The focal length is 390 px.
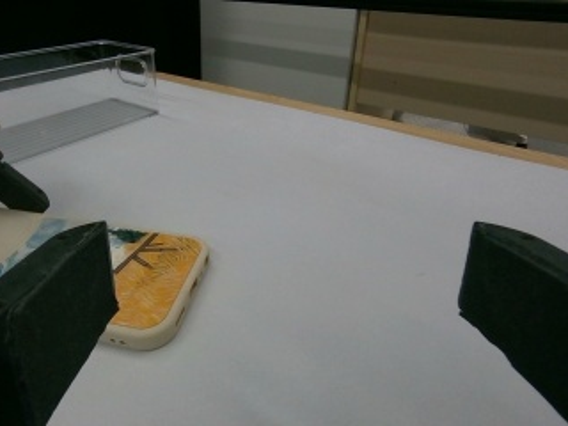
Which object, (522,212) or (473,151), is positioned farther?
(473,151)

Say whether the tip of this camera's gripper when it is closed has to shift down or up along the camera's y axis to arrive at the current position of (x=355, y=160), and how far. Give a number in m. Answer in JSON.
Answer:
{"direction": "up", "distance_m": 0.055}

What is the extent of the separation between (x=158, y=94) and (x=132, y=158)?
0.210 meters

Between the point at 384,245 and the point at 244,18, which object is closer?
the point at 384,245

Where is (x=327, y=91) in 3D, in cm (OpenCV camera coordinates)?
(17.1, -48.8, 156.7)

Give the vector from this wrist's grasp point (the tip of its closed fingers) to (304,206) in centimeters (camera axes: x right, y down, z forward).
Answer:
(1.6, -1.1, 18.0)

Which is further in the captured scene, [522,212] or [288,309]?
[522,212]

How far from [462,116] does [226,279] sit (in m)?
1.401

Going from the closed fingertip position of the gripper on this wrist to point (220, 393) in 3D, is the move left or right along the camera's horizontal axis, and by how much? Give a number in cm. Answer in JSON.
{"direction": "left", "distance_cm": 2.6}

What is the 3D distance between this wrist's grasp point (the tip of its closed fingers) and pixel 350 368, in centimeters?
9.5

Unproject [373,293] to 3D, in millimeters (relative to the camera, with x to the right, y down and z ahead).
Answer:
(49, 45, 218)

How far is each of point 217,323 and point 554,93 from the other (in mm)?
1405

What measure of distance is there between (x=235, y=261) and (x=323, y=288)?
0.055 m

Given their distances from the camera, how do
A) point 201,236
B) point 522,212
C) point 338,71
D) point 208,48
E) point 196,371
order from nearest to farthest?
1. point 196,371
2. point 201,236
3. point 522,212
4. point 338,71
5. point 208,48

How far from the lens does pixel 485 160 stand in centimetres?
37.7

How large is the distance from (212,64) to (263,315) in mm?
1805

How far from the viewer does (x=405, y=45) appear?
1.379m

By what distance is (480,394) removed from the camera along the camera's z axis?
17.0 centimetres

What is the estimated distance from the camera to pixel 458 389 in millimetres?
171

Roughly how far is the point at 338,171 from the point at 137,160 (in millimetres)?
183

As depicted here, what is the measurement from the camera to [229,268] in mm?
228

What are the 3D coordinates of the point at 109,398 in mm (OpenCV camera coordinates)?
(-73, 78, 155)

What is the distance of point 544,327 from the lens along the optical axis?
0.076 metres

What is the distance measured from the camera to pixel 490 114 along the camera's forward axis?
1.352m

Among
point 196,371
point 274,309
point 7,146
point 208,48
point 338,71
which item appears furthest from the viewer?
point 208,48

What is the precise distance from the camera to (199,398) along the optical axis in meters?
0.159

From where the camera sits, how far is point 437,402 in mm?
166
